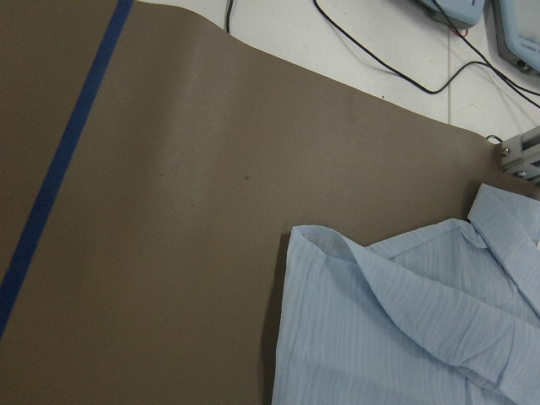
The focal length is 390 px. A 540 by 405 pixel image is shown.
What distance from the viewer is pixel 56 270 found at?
229mm

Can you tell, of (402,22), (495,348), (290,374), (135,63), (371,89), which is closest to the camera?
(290,374)

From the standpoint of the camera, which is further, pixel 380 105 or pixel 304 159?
pixel 380 105

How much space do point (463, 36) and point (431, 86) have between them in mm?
133

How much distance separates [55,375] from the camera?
0.700ft

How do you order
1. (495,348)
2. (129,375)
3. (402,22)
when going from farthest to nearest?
1. (402,22)
2. (495,348)
3. (129,375)

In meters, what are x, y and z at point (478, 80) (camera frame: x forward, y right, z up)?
(0.588, 0.313, 0.187)

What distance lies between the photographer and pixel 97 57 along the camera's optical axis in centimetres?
27.7

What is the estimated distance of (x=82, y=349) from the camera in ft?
0.727

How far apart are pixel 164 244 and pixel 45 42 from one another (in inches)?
6.34

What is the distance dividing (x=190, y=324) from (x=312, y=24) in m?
0.414

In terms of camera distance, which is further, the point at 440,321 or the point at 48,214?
the point at 440,321

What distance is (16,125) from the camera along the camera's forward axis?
0.244 meters

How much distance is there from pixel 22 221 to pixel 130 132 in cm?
8.7

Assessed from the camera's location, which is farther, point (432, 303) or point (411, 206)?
point (411, 206)

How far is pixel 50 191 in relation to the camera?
0.240 m

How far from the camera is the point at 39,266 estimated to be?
22.6 cm

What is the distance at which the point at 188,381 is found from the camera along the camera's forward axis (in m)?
0.236

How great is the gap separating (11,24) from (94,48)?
5.3 centimetres

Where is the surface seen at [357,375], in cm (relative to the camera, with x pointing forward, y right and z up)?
(27.4, 6.1, -11.9)

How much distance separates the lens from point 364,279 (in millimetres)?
296

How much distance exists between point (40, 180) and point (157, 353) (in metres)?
0.127

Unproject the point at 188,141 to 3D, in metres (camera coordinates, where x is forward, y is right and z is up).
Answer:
(0.282, -0.059, 0.046)
